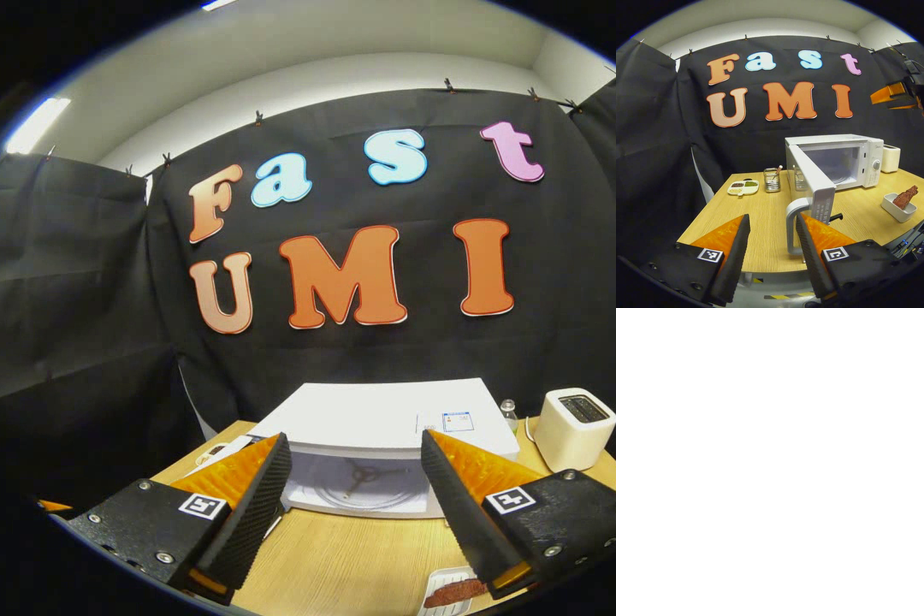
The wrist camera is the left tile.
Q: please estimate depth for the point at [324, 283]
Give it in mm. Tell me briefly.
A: The point at [324, 283] is at a depth of 790 millimeters.
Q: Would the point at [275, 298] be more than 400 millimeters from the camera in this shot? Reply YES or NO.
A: YES.
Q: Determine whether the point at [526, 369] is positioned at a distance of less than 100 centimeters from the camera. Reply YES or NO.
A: YES.
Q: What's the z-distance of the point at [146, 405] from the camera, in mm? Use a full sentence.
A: In this image, the depth of the point at [146, 405] is roughly 956 millimeters.
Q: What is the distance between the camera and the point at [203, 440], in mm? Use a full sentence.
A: Seen from the camera, the point at [203, 440] lies at a depth of 1139 millimeters.
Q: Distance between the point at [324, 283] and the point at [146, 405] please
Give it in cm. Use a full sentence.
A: In the real scene, the point at [324, 283] and the point at [146, 405] are separated by 94.3 centimeters, point to point.
